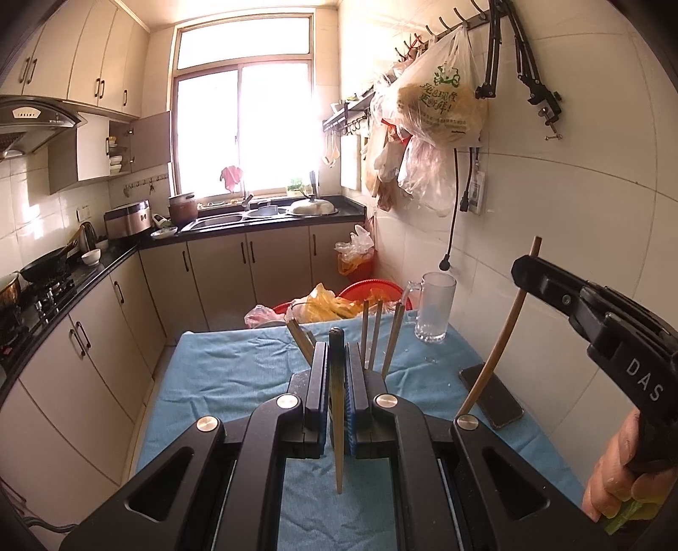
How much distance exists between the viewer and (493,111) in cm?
46.5

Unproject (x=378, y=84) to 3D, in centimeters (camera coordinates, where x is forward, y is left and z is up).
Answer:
(71.3, -14.4, 69.3)

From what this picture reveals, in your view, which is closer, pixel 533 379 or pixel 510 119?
pixel 510 119

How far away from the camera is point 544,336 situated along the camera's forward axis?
1.462 ft

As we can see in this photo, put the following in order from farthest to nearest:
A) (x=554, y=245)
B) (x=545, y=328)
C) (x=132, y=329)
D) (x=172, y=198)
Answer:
(x=172, y=198) > (x=132, y=329) > (x=545, y=328) > (x=554, y=245)

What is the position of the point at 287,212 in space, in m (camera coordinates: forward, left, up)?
(1.597, 0.314, 0.446)

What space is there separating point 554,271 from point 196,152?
7.412ft

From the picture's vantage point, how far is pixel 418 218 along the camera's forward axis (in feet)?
3.14

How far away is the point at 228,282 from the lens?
1517 mm

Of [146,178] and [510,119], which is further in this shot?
[146,178]

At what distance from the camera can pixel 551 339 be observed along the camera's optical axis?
16.71 inches

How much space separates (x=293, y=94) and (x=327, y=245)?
1.31 metres

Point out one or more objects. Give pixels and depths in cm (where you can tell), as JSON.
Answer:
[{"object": "single chopstick", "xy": [338, 407]}, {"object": "blue cloth", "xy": [220, 382], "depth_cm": 47.0}, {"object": "dark phone", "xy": [492, 396], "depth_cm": 41.2}, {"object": "clear glass mug", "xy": [434, 307]}]

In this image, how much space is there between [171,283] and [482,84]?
5.908 ft

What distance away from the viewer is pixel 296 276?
160.4cm

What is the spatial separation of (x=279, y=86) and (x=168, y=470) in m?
2.28

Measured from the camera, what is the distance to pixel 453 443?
61 mm

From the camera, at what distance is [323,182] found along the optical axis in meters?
1.88
